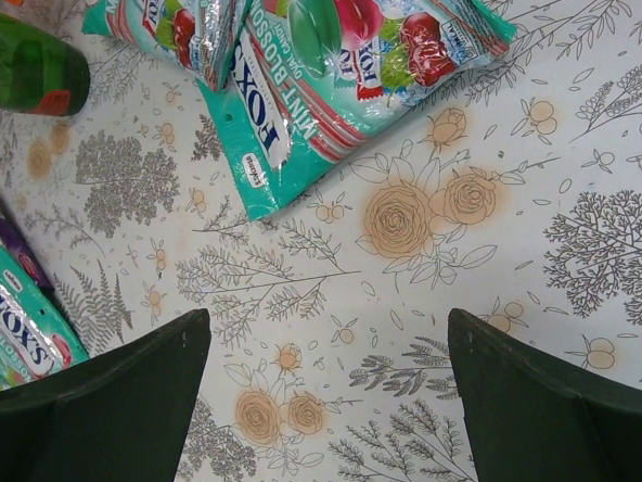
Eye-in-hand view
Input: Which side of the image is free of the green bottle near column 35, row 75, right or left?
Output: Right
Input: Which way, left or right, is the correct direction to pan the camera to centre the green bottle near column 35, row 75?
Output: Left
